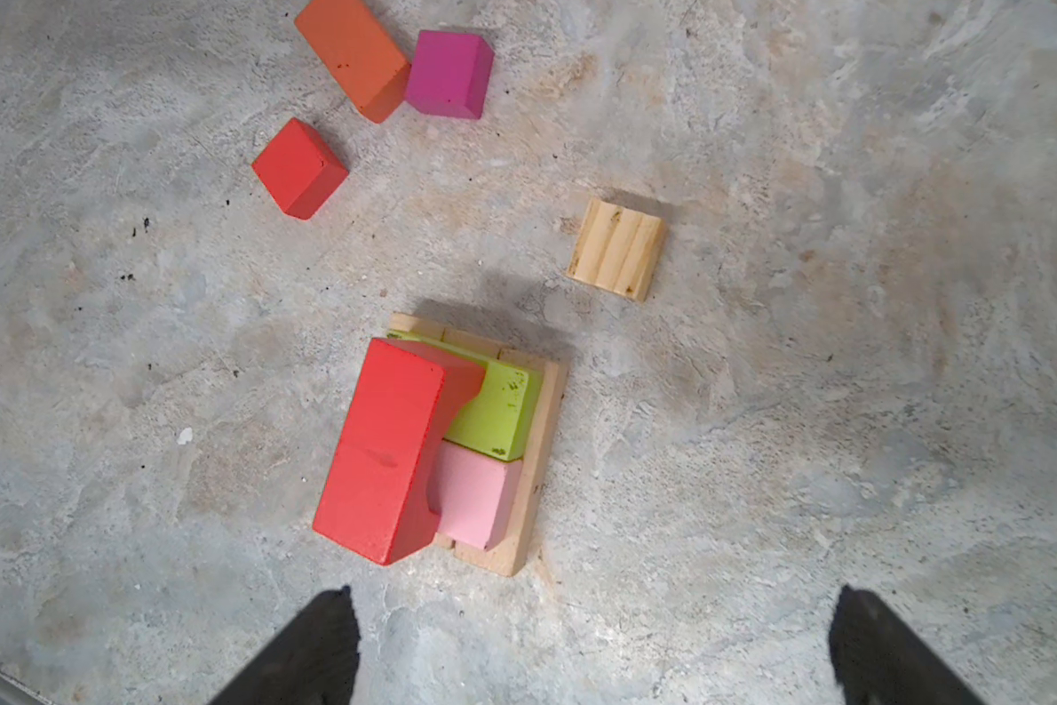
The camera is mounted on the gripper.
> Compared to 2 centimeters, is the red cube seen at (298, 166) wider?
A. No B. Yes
B
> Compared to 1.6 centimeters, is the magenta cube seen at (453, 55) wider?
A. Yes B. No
A
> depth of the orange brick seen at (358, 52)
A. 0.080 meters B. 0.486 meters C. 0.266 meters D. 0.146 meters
C
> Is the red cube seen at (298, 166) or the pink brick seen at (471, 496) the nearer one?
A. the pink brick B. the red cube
A
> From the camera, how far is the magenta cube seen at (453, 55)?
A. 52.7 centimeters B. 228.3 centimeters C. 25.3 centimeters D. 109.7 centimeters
C
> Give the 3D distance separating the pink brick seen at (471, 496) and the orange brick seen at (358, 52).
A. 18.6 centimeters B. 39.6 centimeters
A
